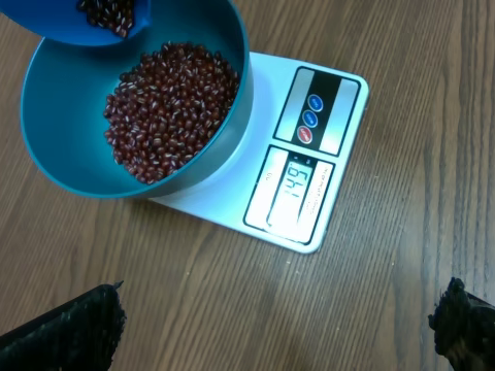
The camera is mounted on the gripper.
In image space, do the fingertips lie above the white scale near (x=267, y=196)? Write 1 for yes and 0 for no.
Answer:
0
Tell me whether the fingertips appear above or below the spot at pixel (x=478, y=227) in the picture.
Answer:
below
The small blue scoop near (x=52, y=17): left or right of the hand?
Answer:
left
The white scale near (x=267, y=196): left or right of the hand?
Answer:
left
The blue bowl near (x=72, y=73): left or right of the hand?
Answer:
left
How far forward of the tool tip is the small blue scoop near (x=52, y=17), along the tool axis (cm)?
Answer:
19.5
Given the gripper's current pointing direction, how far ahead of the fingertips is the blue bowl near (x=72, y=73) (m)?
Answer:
0.202
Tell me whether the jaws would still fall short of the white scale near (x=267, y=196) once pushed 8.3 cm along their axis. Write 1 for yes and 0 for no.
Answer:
1
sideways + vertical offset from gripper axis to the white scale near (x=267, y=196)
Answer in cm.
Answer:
left by 1.4, down by 5.2
